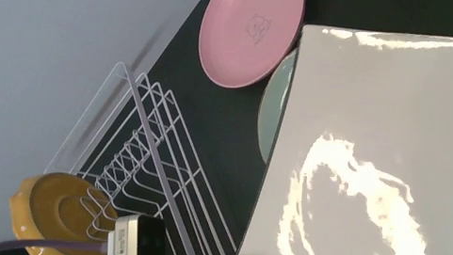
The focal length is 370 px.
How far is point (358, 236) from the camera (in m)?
0.24
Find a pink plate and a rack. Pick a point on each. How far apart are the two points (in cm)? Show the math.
Pink plate: at (253, 16), depth ≈ 54.8 cm
Rack: at (138, 179), depth ≈ 66.8 cm
Gap in the image plane ≈ 32.9 cm
Depth gap = 66.8 − 54.8 = 12.0 cm
Distance = √(gap in the image plane² + depth gap²) = √(32.9² + 12.0²) = 35.0 cm
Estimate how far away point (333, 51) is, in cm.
25.1
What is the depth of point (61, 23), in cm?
58.2
